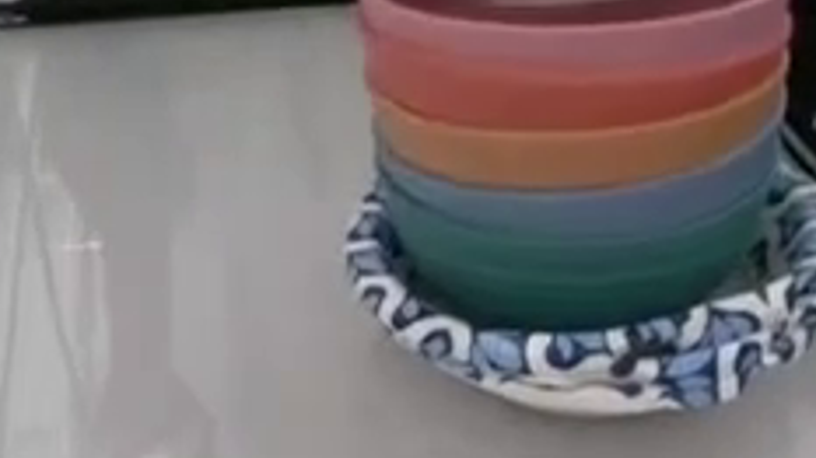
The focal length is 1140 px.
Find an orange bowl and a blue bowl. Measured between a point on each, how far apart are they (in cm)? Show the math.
Orange bowl: pixel (443, 85), depth ≈ 37.1 cm
Blue bowl: pixel (653, 208), depth ≈ 37.1 cm
Difference in the image plane ≈ 7.9 cm
Depth difference = 37.1 - 37.1 = 0.0 cm
Total distance = √(difference in the image plane² + depth difference²) = √(7.9² + 0.0²) = 7.9 cm
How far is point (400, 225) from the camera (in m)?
0.44
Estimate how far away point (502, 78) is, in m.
0.36
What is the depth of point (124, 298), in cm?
50.1
